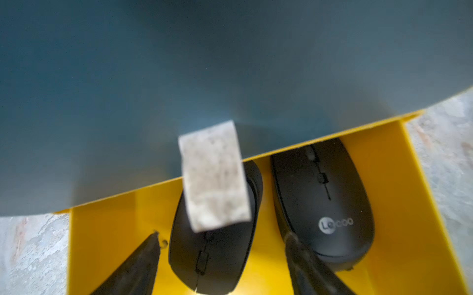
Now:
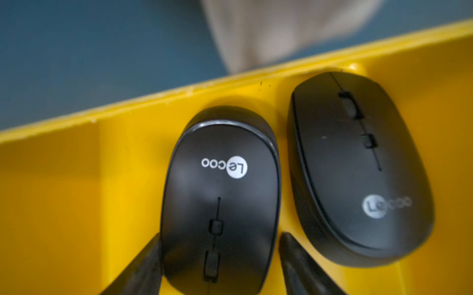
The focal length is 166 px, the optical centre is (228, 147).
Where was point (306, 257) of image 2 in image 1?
on the gripper
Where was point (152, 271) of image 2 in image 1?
on the gripper
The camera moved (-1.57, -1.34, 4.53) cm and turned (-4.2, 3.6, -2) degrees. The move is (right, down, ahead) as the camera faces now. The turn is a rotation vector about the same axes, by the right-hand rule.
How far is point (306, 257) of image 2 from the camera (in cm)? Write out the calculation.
In image 1: it moves with the camera, so can't triangulate
Depth ≈ 7.2 cm
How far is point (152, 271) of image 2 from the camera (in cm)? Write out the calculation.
In image 1: it moves with the camera, so can't triangulate
Depth ≈ 7.7 cm
